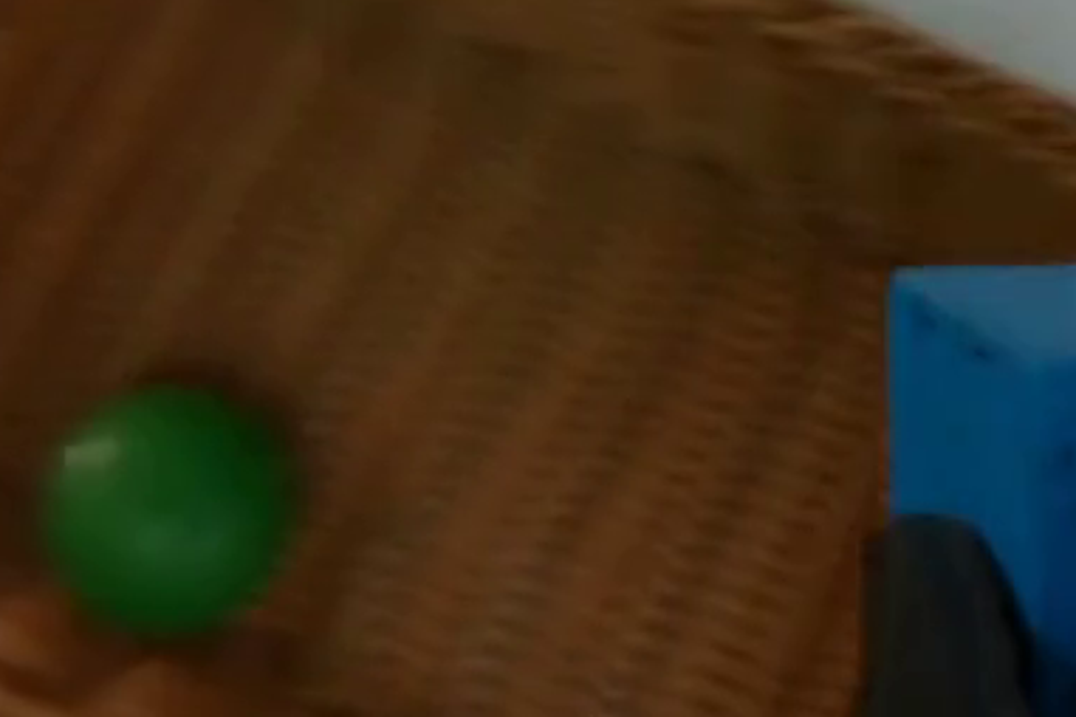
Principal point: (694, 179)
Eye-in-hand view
**What is the camera-relative position of the green ball, in cm, with the axes x forward, y right, z down?**
30.5, -9.2, 5.4

